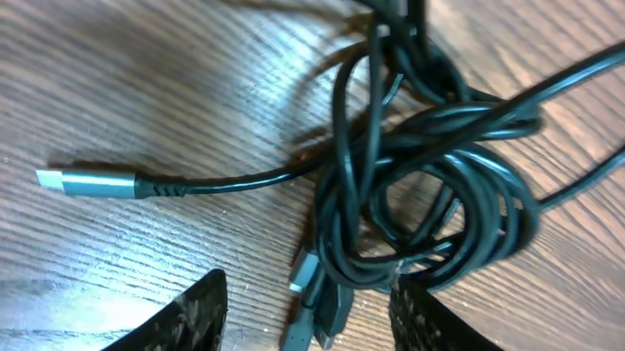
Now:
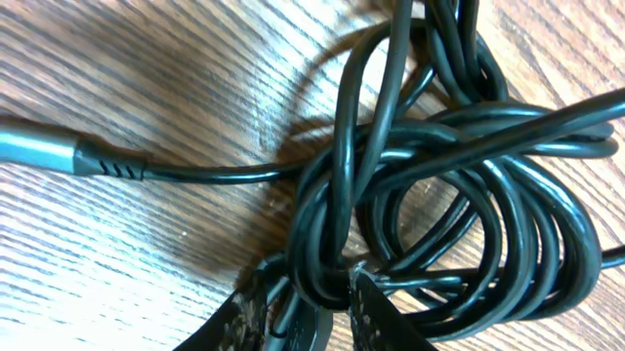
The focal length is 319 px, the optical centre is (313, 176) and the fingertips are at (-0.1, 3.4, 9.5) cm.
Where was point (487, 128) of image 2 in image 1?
[448, 125]
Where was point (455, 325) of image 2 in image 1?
[445, 277]
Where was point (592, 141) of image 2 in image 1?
[526, 123]
